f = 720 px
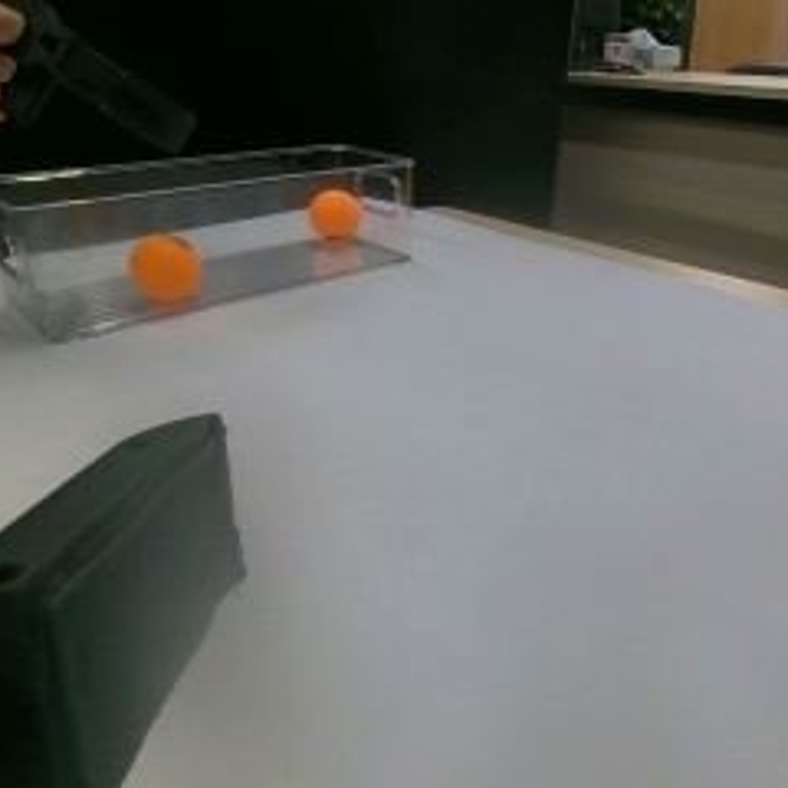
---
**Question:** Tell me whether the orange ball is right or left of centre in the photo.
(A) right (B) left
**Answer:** (B) left

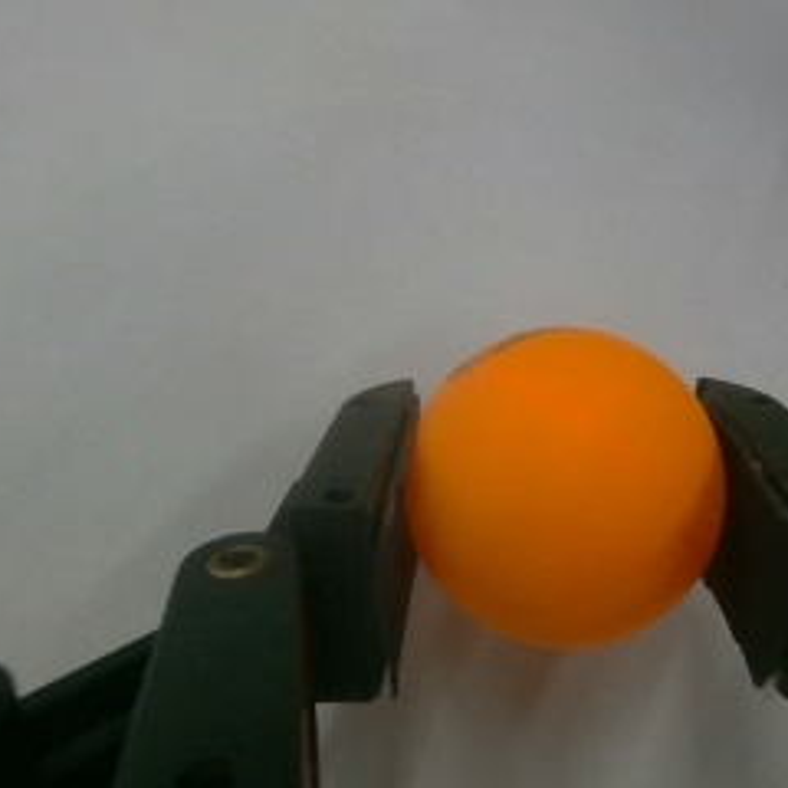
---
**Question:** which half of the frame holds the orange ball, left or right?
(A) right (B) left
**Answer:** (A) right

